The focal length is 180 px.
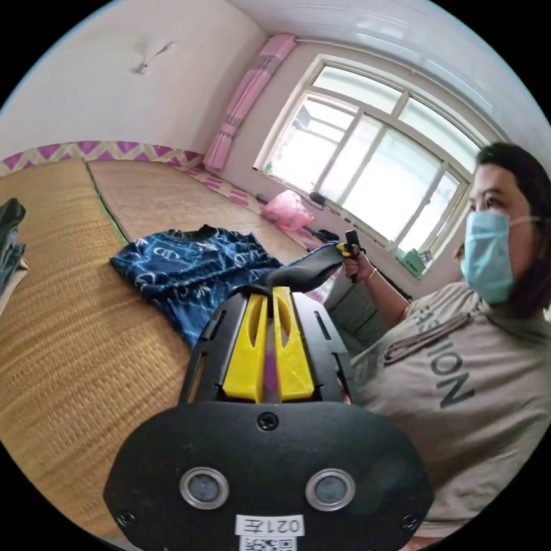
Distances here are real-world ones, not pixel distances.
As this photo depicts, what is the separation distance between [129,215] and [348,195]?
1.915m

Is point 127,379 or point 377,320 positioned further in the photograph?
point 377,320

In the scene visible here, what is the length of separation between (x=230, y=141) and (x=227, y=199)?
111.8cm

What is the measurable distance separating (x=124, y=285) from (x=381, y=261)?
6.373ft

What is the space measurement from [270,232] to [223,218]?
31.8 centimetres

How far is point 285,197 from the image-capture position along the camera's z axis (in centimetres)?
138.2

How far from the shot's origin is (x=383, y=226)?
5.499 ft

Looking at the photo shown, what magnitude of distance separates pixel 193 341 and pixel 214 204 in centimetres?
101.5

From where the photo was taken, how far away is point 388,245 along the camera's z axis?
1639 millimetres

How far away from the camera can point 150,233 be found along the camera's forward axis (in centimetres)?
57.0

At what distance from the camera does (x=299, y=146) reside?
5.763 ft

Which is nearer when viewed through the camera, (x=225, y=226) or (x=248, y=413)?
(x=248, y=413)

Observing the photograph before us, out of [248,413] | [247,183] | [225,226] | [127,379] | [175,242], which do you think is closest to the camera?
[248,413]

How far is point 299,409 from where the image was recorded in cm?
4.7

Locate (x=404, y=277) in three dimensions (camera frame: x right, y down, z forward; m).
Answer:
(1.313, 0.008, 1.542)

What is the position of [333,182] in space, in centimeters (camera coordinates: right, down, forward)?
(63.4, -102.1, 175.9)

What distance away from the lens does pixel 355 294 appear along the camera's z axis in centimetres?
168.0

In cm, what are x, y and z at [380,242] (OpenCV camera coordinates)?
(110.0, -35.9, 167.7)

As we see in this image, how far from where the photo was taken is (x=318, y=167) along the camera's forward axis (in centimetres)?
176.9

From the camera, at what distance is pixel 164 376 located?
26.0 cm

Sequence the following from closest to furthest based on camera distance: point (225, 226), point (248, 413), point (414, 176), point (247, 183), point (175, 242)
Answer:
point (248, 413), point (175, 242), point (225, 226), point (414, 176), point (247, 183)

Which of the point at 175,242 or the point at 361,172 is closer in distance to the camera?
the point at 175,242

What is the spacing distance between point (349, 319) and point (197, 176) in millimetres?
2203
